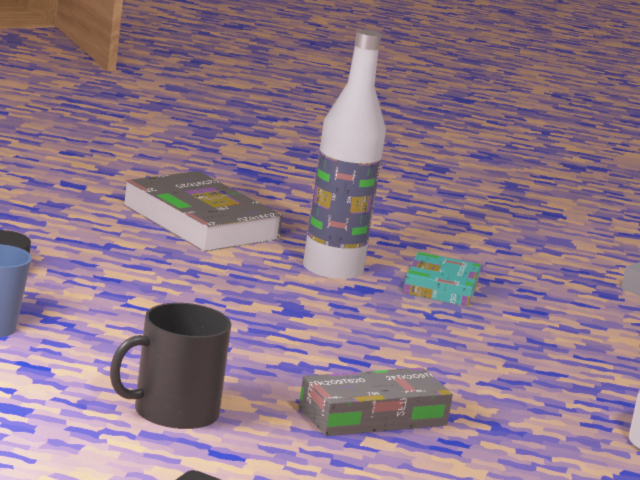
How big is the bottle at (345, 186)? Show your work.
Actual span ~ 30.6 cm
Opposite edges: (332, 277), (368, 30)
Span in pixels = sqrt((368 - 332)**2 + (277 - 30)**2) = 250 px
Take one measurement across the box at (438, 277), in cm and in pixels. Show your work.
Actual span ~ 8.4 cm
Opposite edges: (408, 272), (475, 285)
Span in pixels = sqrt((475 - 408)**2 + (285 - 272)**2) = 68 px
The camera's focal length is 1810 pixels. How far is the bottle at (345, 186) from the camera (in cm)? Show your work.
Depth = focal length * actual span / span in pixels = 1810 * 30.6 / 250 = 221.5 cm
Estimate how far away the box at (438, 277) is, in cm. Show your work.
Depth = focal length * actual span / span in pixels = 1810 * 8.4 / 68 = 223.6 cm
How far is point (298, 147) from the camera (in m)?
2.71
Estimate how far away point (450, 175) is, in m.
2.68
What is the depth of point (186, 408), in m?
1.77
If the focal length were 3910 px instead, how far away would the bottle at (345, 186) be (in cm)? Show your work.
Depth = focal length * actual span / span in pixels = 3910 * 30.6 / 250 = 478.6 cm
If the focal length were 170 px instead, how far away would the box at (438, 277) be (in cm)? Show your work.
Depth = focal length * actual span / span in pixels = 170 * 8.4 / 68 = 21.0 cm
